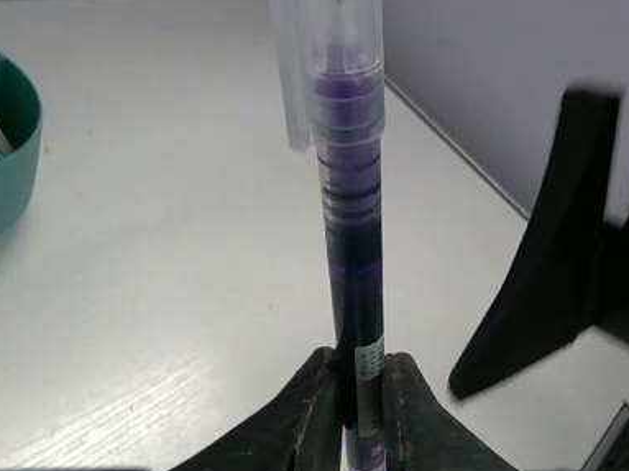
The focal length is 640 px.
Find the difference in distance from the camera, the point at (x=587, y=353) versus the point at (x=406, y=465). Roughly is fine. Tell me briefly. The point at (x=587, y=353) sits 0.58 m further back.
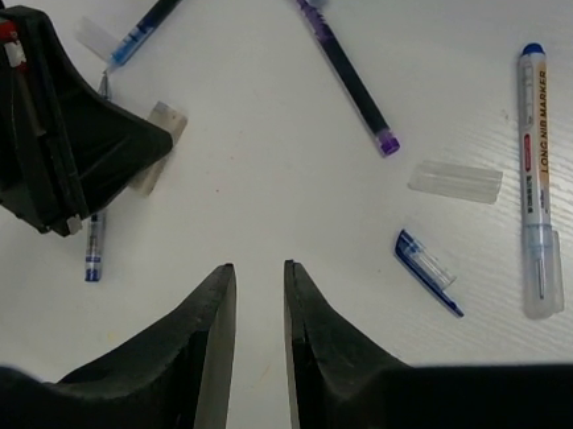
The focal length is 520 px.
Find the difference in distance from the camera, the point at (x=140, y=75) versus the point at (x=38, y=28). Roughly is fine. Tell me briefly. The point at (x=140, y=75) sits 0.13 m further back.
